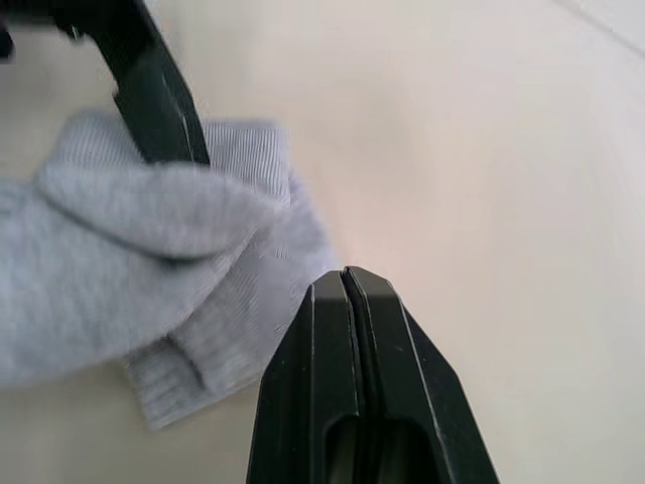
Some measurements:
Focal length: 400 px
Prompt: From where this photo was taken, how far away is the point at (159, 209)? Tell me briefly.
Response: It's about 9.4 cm away.

Prompt: Please determine how far apart the point at (311, 348) and the point at (245, 225) are. Tell me briefly.
Response: That's roughly 4.6 cm.

Prompt: distance the point at (228, 129) and the point at (159, 209)
Tell me briefly.
Response: My estimate is 5.3 cm.

Prompt: The point at (63, 348) to the point at (200, 142), how far? Tell me briefly.
Response: Roughly 6.5 cm in a straight line.

Prompt: Say which is nearer to the lens: the point at (110, 242) or the point at (311, 348). Tell me briefly.
Response: The point at (311, 348) is the nearer one.

